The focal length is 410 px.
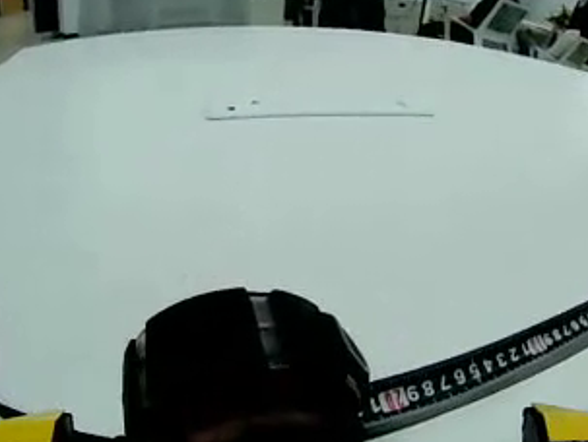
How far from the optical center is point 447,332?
0.22 meters

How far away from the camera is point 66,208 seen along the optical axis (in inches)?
11.67

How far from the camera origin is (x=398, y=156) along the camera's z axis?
387 mm

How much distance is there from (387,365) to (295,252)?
0.324ft

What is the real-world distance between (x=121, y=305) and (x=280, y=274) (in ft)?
0.32

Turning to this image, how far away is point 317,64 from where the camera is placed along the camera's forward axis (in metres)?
0.64

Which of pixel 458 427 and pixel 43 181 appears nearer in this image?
pixel 458 427

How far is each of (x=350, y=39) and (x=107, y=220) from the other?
737mm

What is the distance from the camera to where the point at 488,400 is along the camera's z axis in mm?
178

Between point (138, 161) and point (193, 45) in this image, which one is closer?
point (138, 161)

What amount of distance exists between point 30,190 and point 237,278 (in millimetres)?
221

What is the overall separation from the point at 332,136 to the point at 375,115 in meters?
0.09

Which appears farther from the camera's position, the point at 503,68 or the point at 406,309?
the point at 503,68

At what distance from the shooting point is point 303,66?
62.6 centimetres

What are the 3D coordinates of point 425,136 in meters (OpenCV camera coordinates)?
(0.144, -0.093, 0.430)

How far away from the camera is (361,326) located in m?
0.22

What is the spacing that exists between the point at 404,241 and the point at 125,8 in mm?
1003

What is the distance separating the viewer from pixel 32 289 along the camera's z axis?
22.5 cm

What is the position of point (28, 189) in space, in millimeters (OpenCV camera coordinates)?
(-242, -28, 317)

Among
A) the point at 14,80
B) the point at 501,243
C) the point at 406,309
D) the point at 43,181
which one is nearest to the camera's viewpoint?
the point at 406,309

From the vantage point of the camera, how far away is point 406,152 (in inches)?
15.51

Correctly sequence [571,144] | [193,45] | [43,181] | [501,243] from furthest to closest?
[193,45] > [571,144] > [43,181] > [501,243]

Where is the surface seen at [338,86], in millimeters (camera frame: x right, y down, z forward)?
(61, -189, 554)
